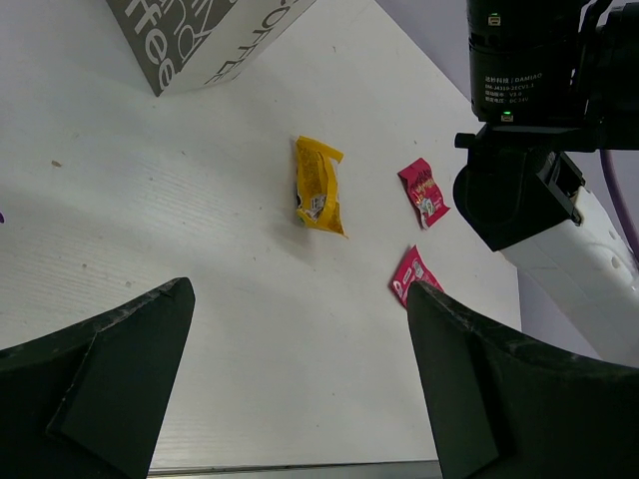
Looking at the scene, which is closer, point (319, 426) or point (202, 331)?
point (202, 331)

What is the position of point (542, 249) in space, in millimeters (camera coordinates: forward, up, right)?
(258, -4, 153)

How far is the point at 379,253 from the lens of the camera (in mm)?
534

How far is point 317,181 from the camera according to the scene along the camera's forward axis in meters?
0.431

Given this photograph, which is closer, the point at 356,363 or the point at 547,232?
the point at 547,232

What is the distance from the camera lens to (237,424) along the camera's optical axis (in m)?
0.349

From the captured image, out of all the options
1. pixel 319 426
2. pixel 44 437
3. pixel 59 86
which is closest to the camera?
pixel 44 437

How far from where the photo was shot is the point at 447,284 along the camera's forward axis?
63.8 centimetres

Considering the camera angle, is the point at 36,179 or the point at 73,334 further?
the point at 36,179

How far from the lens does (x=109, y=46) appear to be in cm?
33.6

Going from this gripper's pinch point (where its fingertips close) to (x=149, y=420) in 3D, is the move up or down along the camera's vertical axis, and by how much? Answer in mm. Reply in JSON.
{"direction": "down", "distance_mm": 34}

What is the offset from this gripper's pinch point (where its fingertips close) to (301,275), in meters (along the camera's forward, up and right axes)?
(0.282, -0.019, -0.007)

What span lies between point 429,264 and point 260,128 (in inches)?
13.41

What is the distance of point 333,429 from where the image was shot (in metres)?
0.421

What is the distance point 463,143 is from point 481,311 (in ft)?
1.757

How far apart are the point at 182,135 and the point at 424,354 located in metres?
0.320

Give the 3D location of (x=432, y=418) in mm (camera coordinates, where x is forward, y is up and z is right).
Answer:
(117, -53, 36)

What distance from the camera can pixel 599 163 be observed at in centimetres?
86.1

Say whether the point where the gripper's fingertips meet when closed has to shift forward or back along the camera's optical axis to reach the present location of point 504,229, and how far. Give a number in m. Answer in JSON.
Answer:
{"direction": "forward", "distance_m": 0.112}

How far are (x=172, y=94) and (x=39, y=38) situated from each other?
0.346ft

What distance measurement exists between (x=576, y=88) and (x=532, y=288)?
29.75 inches

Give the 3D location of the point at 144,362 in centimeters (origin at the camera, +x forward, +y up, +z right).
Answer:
(10.9, -3.3, -4.7)

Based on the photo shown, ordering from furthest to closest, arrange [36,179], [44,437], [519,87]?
1. [36,179]
2. [519,87]
3. [44,437]

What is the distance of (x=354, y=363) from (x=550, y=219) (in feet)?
0.940

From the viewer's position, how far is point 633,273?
0.254 metres

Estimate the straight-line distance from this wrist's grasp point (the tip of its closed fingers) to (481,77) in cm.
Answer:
17.2

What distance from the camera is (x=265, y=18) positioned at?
0.967 ft
